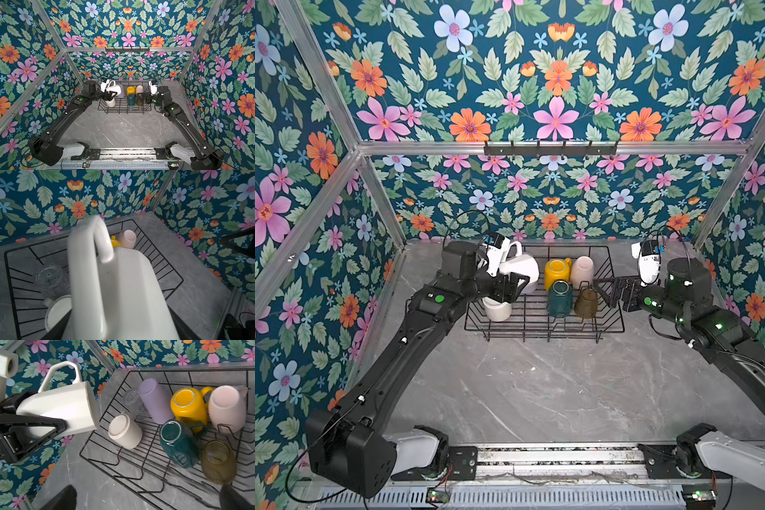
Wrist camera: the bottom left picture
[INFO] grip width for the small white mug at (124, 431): 110 mm
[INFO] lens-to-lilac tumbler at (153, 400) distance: 397 mm
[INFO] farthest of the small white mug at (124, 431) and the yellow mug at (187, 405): The small white mug
